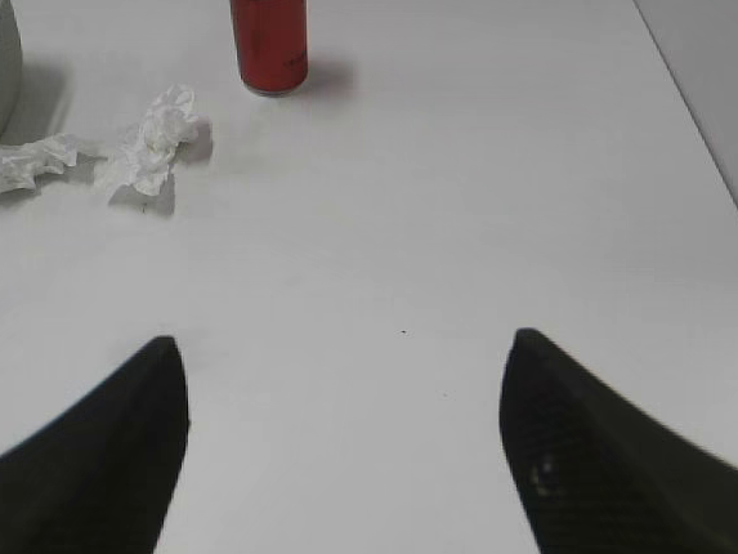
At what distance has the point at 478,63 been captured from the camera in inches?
21.28

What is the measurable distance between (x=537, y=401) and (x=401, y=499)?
232mm

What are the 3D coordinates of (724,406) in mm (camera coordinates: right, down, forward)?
(195, 71, 357)

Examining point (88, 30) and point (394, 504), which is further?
point (88, 30)

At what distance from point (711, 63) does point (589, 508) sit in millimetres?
504

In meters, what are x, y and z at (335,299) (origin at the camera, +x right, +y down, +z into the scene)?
(-0.021, 0.014, 0.389)

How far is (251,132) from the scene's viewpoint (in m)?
0.479

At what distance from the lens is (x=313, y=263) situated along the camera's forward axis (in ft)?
1.329

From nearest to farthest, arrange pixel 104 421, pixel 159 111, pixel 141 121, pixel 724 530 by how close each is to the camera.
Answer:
pixel 724 530, pixel 104 421, pixel 159 111, pixel 141 121

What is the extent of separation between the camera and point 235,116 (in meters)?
0.489

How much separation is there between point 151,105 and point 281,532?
0.992ft

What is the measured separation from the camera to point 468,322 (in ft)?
1.253

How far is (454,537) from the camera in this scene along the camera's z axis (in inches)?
12.15

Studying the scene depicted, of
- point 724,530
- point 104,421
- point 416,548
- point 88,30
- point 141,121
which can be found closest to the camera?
point 724,530

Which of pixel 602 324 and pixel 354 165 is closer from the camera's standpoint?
pixel 602 324

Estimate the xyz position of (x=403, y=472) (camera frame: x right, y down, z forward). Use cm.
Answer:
(1.8, 9.9, 32.7)

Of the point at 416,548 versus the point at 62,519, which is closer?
the point at 62,519

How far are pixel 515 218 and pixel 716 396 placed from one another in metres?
0.159

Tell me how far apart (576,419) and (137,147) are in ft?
1.372

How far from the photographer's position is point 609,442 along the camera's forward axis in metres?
0.084

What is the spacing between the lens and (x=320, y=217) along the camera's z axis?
0.429 m

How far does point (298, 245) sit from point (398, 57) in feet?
0.740

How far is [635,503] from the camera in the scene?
0.075 metres
